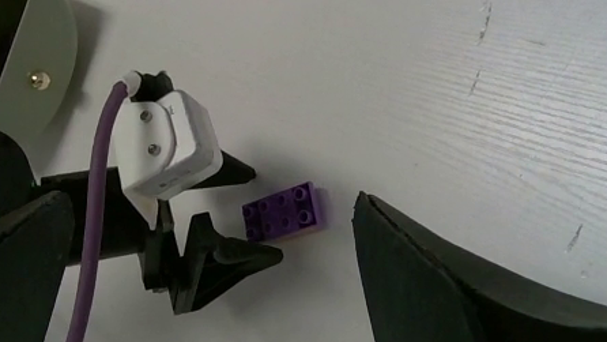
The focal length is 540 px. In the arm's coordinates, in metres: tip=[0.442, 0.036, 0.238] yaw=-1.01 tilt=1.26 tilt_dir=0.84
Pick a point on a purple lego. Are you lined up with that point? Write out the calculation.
Purple lego: pixel (285, 214)
Spot straight below the gripper: (471, 250)
Gap right in the image ≈ -0.121 m
Gap up in the image ≈ 0.030 m
Image right, in the arm's axes = (cos(yaw), sin(yaw)) = (cos(-1.01), sin(-1.01)) = (0.532, -0.847)
Image up, in the arm's axes = (-sin(yaw), cos(yaw)) = (0.847, 0.532)
Move = gap right * image right + gap up * image up = -0.121 * (0.532, -0.847) + 0.030 * (0.847, 0.532) = (-0.039, 0.118) m
New position = tip + move = (0.442, 0.036) + (-0.039, 0.118) = (0.403, 0.154) m
Length of the move = sqrt((-0.039)^2 + 0.118^2) = 0.124 m
Lined up (within 0.02 m)? 0.124 >= 0.02, so no
